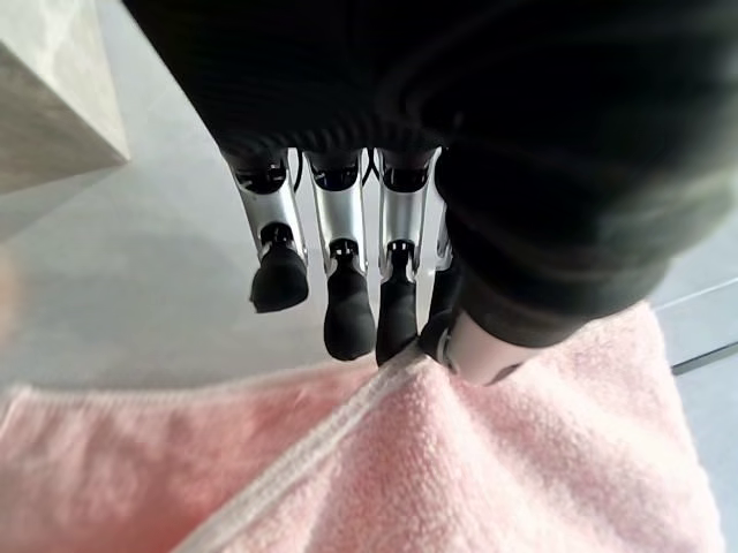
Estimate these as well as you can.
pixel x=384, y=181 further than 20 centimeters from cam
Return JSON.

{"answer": false}

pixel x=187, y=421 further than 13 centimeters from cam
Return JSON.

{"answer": true}

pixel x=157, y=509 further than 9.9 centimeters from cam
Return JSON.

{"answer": true}

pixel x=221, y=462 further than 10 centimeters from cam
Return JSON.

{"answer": true}

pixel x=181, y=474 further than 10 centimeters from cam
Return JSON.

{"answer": true}

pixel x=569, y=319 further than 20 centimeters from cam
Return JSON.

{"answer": false}

